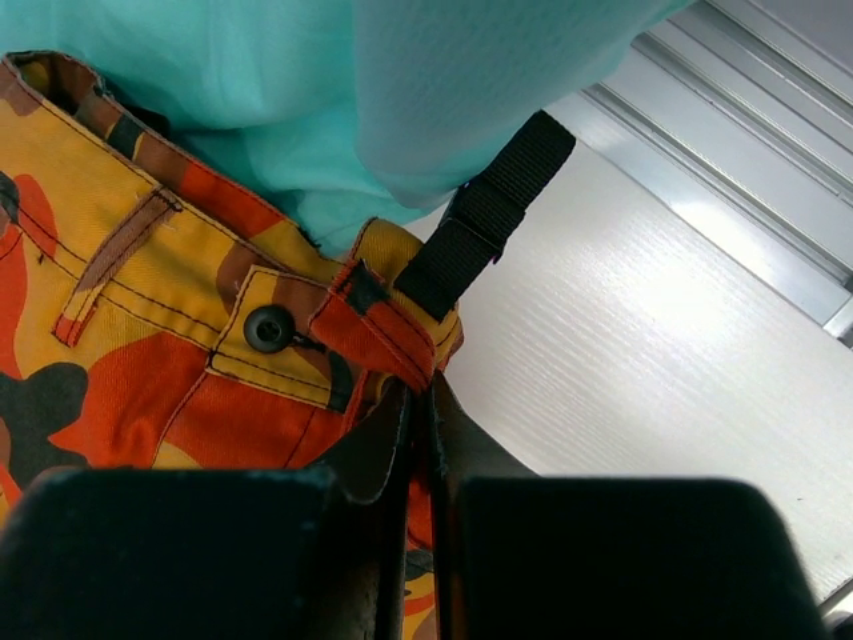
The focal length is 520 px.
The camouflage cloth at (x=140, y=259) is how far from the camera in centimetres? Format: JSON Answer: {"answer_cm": 17.8}
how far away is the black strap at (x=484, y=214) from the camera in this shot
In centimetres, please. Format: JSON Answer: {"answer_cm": 13.0}
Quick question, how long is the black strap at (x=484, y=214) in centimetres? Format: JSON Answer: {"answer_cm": 5.6}
